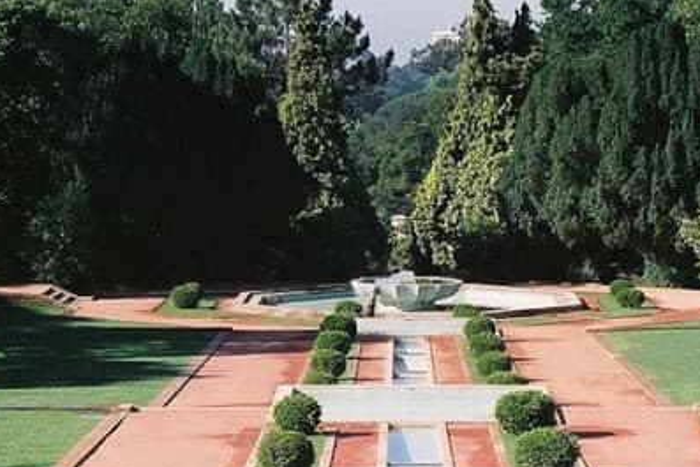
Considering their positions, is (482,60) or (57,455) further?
(482,60)

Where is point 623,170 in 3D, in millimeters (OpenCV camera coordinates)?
(8052, -1871, 47335)

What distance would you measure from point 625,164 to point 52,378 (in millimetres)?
24352

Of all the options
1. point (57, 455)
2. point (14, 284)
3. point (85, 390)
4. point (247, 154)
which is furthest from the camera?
point (247, 154)

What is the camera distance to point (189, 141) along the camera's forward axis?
49.8 metres

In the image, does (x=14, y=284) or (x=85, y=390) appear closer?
(x=85, y=390)

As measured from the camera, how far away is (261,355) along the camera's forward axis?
104 feet

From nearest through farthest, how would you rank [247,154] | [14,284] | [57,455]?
[57,455] → [14,284] → [247,154]

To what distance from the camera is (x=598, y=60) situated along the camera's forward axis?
169ft

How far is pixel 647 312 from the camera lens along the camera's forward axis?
3944 centimetres

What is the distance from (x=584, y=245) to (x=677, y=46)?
21.8ft

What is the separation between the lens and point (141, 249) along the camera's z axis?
157 ft

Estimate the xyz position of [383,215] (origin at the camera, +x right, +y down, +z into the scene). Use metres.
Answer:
(1.66, -0.86, 79.48)

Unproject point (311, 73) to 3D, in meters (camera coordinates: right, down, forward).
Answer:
(-1.33, -5.54, 56.24)

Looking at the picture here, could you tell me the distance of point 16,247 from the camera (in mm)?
44781

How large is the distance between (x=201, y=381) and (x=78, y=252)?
17.8 metres

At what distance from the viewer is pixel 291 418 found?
20.5 meters

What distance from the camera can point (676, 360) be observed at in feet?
98.9

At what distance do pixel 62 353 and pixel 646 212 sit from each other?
21265 millimetres

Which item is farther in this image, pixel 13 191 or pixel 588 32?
pixel 588 32

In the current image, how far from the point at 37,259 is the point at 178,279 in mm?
5518

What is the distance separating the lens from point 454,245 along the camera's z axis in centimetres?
5104

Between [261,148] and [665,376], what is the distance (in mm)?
25359
